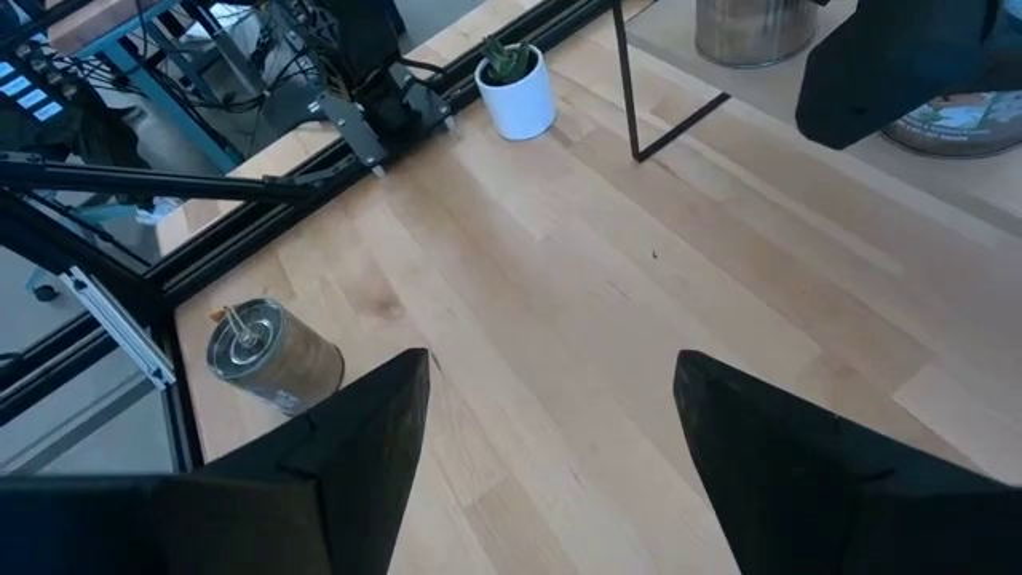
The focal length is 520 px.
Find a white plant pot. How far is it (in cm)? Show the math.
Location: (519, 103)
Edges: (486, 104), (549, 87)
Span in the image = √((549 − 486)² + (104 − 87)²) = 65 px
Actual span ≈ 7.1 cm
Depth = focal length × actual span ÷ span in the image = 520 × 7.1 ÷ 65 = 56.8 cm
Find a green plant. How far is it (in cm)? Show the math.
Location: (508, 58)
Edges: (487, 61), (530, 61)
Span in the image = 530 − 487 = 43 px
Actual span ≈ 4.6 cm
Depth = focal length × actual span ÷ span in the image = 520 × 4.6 ÷ 43 = 55.6 cm
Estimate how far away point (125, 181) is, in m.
0.51
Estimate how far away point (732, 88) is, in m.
0.34
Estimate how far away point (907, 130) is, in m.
0.27
